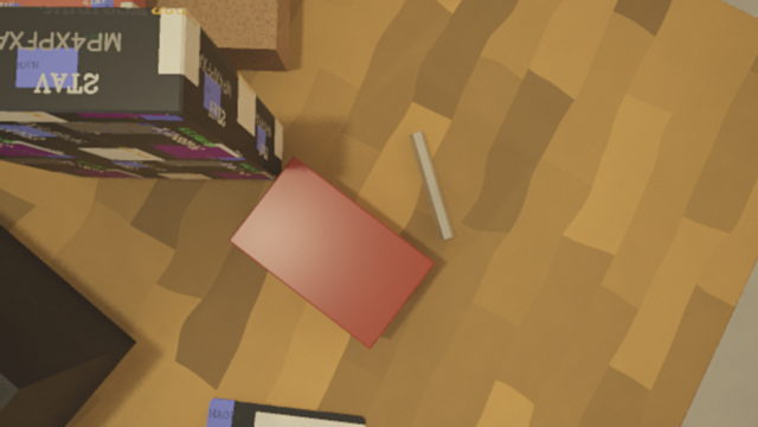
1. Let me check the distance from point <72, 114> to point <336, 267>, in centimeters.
about 13.5 centimetres
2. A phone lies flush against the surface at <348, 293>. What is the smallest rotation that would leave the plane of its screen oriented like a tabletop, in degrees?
about 0 deg
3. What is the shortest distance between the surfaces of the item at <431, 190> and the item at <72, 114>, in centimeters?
about 7.1 centimetres
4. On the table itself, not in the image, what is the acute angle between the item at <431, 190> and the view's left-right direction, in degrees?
about 74 deg
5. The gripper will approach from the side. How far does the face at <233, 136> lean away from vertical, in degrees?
about 0 deg
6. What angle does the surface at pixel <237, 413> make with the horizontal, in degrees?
about 0 deg
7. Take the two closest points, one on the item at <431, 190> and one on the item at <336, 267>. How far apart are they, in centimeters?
about 1.3 centimetres
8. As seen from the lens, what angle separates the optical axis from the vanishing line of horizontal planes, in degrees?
about 87 deg
